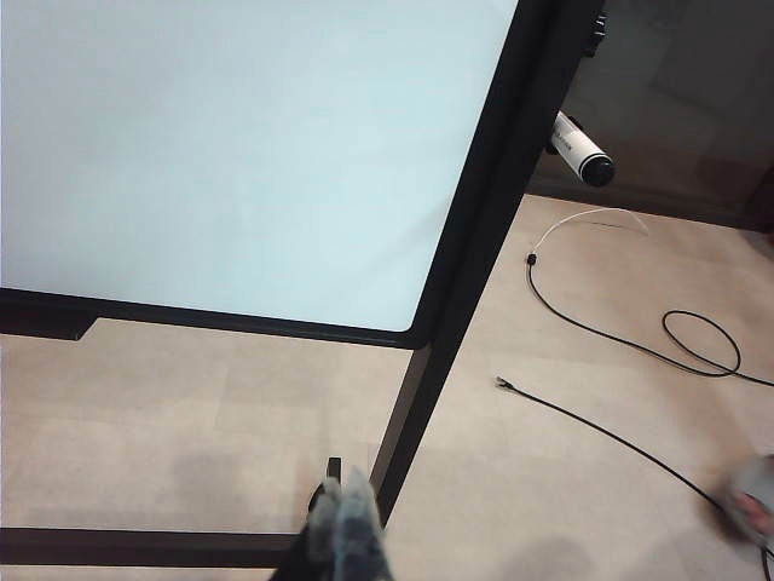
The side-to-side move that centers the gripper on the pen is 9.7 centimeters right.
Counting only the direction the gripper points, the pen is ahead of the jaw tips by 20.9 centimeters.
